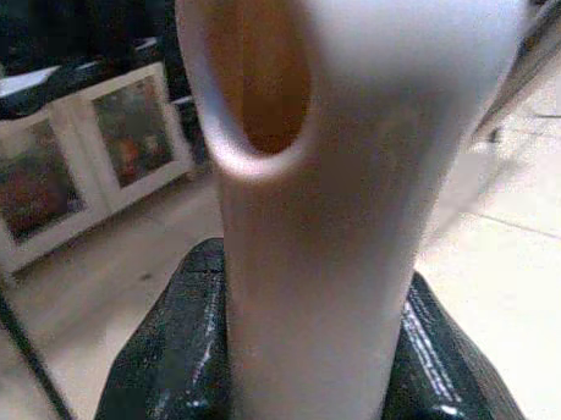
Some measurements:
Operator: What's the 3D distance pixel (407, 319) to pixel (361, 44)?
[A] 0.9 centimeters [B] 3.7 centimeters [C] 2.3 centimeters [D] 1.4 centimeters
Robot: [B] 3.7 centimeters
Operator: Does pixel (201, 291) fall at a range of less than 10 centimeters from the camera?
[A] No [B] Yes
Robot: [B] Yes
Operator: Is distance camera to pixel (396, 380) smaller than 13 centimeters?
[A] Yes [B] No
Robot: [A] Yes
Operator: For this image, determine the depth of pixel (407, 319).
[A] 14.0 centimeters [B] 6.7 centimeters [C] 3.2 centimeters
Robot: [B] 6.7 centimeters
Operator: From where this photo was taken, how far away is pixel (361, 44)?
[A] 1.7 centimeters [B] 4.8 centimeters [C] 2.9 centimeters
Robot: [B] 4.8 centimeters
Operator: how far away is pixel (197, 344) from the camera in this shot
[A] 3.1 centimeters [B] 6.1 centimeters
Robot: [B] 6.1 centimeters
Operator: Is the separation between pixel (324, 418) and the camera under 8 centimeters?
[A] No [B] Yes
Robot: [B] Yes
